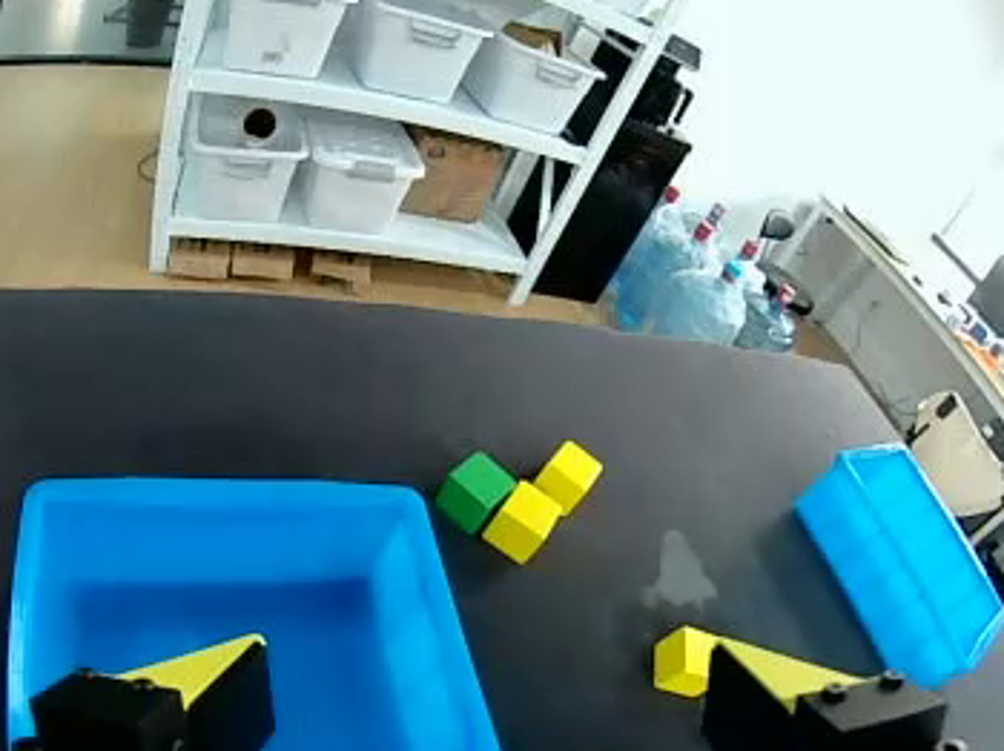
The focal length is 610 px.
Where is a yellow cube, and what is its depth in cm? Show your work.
Location: (526, 517)
Edge pixels: (503, 549), (544, 494)
Apparent span = sqrt((544 - 503)**2 + (549 - 494)**2) = 69 px
Physical span ~ 3.9 cm
Depth = focal length * physical span / apparent span = 610 * 3.9 / 69 = 34.5 cm
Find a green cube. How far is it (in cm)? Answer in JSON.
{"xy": [474, 488], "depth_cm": 33.7}
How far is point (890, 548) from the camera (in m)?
0.413
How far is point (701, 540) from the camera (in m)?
0.425
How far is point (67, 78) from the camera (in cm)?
186.7
